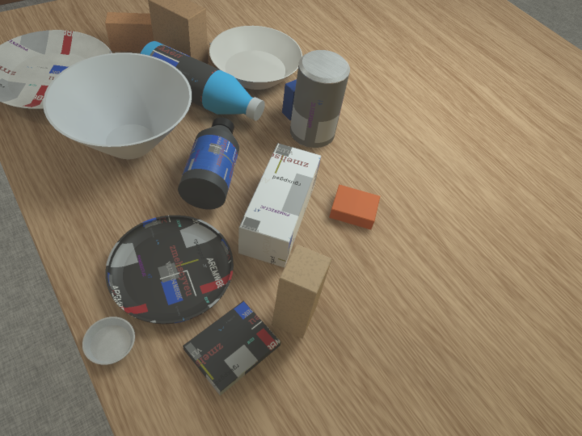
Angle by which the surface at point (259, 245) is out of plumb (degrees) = 0
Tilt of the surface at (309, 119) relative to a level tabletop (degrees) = 90
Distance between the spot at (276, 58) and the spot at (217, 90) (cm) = 17.6
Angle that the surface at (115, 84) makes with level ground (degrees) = 55
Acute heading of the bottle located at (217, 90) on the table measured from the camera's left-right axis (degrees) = 29
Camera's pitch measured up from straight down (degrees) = 37
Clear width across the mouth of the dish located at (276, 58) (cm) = 14.2
